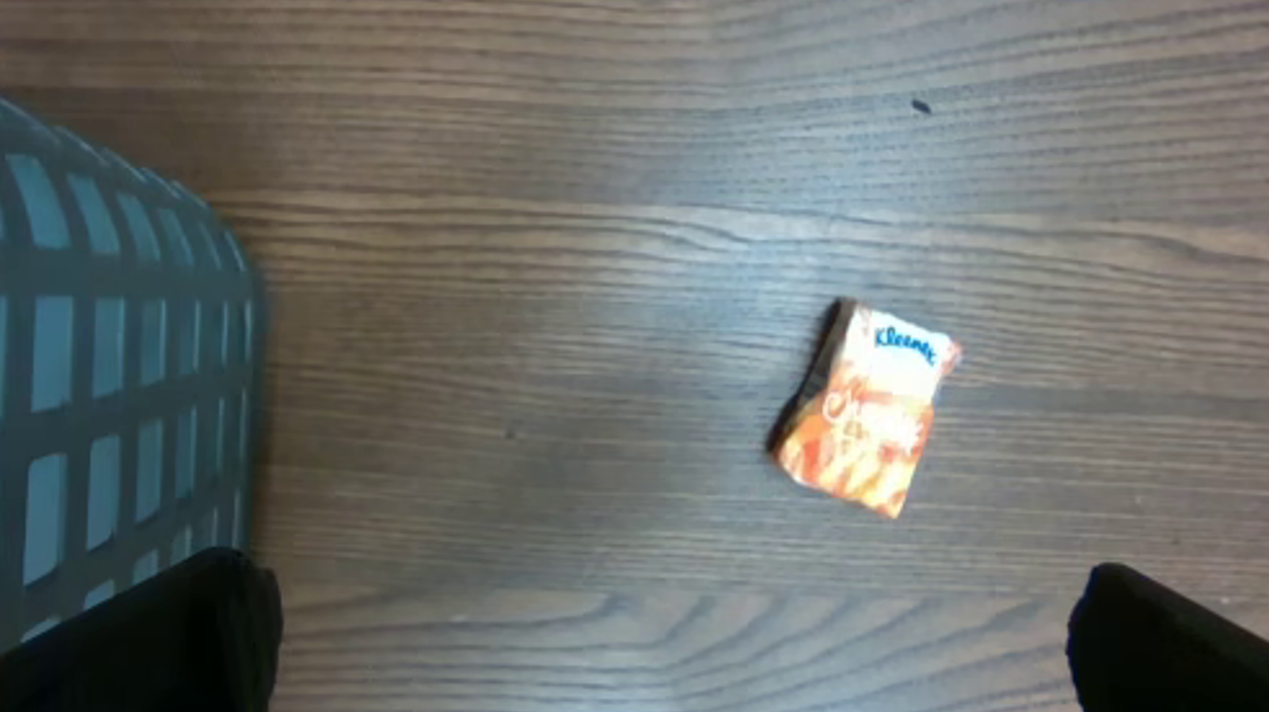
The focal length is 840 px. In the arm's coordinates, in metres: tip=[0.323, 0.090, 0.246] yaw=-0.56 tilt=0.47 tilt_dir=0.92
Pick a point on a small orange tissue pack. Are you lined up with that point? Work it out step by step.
Small orange tissue pack: pixel (857, 426)
Going straight down, the gripper lands at: (636, 390)
Error right in the picture: about 0.085 m
Error up in the picture: about -0.011 m
Picture right, in the arm's axes = (cos(yaw), sin(yaw)) = (cos(-0.56), sin(-0.56)) = (0.847, -0.531)
Picture up, in the arm's axes = (-sin(yaw), cos(yaw)) = (0.531, 0.847)
Move = error right * picture right + error up * picture up = 0.085 * (0.847, -0.531) + (-0.011) * (0.531, 0.847) = (0.066, -0.054) m
Target = tip + move = (0.323, 0.090) + (0.066, -0.054) = (0.389, 0.036) m
Length of the move = sqrt(0.066^2 + (-0.054)^2) = 0.085 m
Lined up (within 0.02 m)? 0.085 >= 0.02, so no
